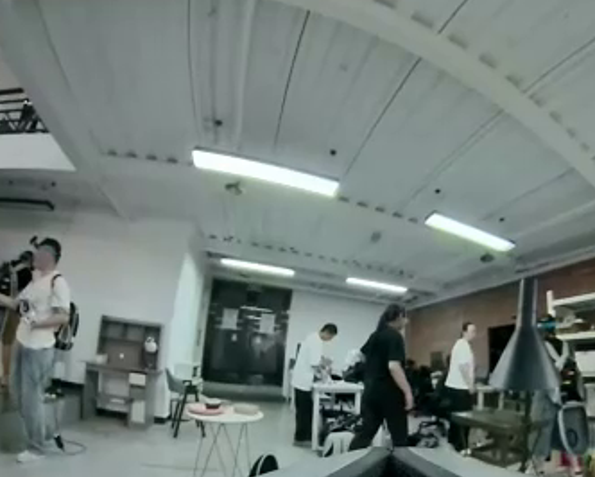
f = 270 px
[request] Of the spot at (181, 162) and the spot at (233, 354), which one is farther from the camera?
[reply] the spot at (233, 354)
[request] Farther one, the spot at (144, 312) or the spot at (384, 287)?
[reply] the spot at (384, 287)
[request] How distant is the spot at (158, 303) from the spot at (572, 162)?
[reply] 4.88 meters
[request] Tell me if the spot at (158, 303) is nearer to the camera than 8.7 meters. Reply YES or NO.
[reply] YES
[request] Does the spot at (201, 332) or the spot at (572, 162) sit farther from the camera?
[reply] the spot at (201, 332)
